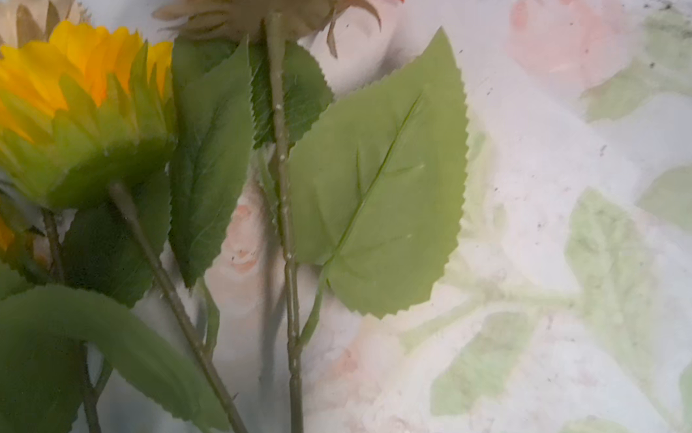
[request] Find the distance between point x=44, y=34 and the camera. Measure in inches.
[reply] 5.3
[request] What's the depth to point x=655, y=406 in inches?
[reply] 6.0
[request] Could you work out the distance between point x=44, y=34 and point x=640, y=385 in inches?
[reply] 8.8
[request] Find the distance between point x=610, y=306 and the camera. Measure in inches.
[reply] 6.3
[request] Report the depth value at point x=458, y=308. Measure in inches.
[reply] 6.5
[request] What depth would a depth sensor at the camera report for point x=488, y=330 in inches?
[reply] 6.4
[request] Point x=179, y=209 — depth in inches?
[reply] 6.1
